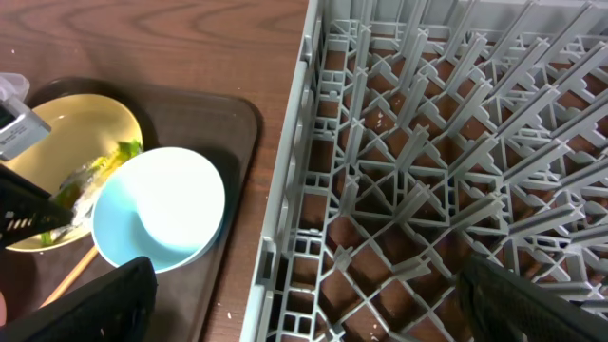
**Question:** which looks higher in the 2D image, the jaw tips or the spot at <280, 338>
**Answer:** The jaw tips

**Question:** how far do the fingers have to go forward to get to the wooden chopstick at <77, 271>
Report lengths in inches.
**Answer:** Approximately 6.4 inches

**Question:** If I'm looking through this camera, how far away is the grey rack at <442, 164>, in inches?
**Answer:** Approximately 12.3 inches

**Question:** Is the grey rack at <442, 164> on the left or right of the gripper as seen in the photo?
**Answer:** Right

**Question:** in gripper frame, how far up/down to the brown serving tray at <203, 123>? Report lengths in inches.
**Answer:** 1.2 inches down

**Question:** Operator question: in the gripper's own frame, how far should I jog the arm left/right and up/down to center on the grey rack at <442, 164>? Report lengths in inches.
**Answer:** 5.6 inches to the right, 2.2 inches down

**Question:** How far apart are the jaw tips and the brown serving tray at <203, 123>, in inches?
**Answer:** Approximately 12.3 inches

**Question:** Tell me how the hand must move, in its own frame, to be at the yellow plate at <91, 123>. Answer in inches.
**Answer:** 10.1 inches to the left, 1.2 inches down, 11.3 inches forward

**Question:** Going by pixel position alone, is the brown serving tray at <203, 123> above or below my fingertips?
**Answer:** Above

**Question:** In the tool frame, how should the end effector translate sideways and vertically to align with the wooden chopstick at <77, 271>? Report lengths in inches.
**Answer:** 8.8 inches to the left, 5.8 inches down

